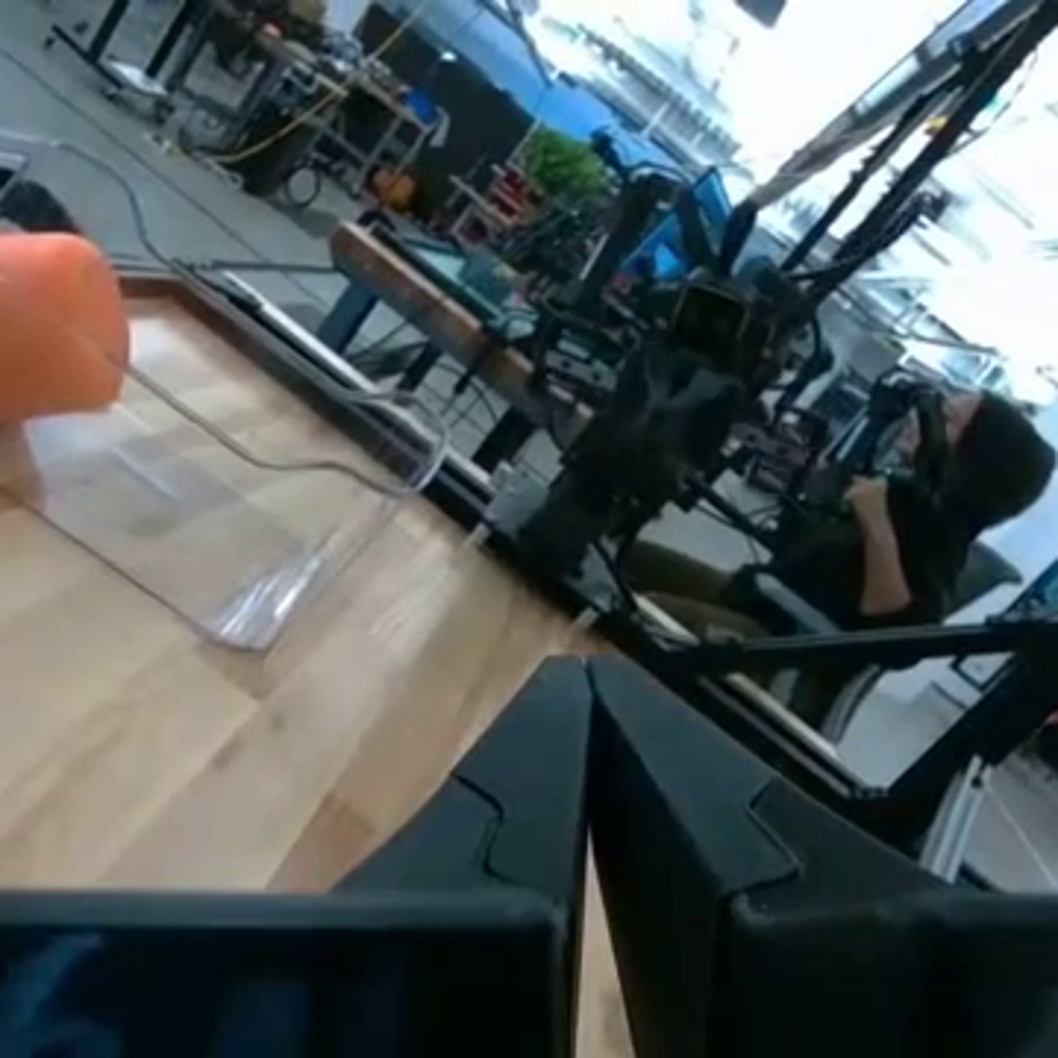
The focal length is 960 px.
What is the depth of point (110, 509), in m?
0.45
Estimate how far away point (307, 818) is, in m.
0.37
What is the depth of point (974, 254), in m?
4.67
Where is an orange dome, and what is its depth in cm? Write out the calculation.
Location: (19, 292)
Edges: (8, 232), (39, 415)
Apparent size = √((39 − 8)² + (415 − 232)²) = 186 px
Physical size ≈ 7.9 cm
Depth = focal length × physical size ÷ apparent size = 960 × 7.9 ÷ 186 = 40.8 cm
